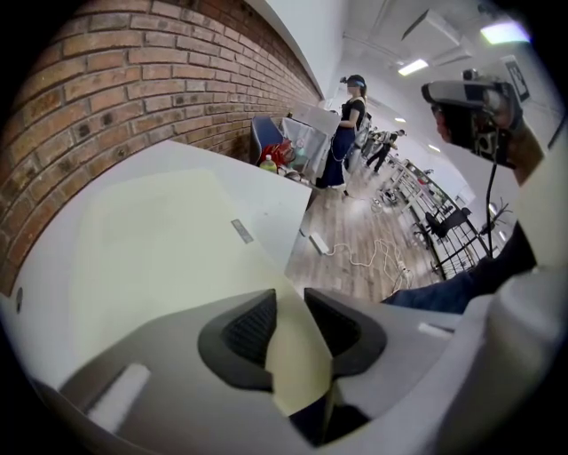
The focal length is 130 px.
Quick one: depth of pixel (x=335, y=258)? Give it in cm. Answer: 118.9
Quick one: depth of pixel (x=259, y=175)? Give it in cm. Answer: 34.0
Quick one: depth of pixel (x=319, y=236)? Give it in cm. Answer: 131.8
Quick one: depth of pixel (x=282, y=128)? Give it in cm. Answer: 143.3
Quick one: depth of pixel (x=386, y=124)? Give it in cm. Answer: 306.2
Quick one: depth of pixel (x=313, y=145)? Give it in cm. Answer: 147.2
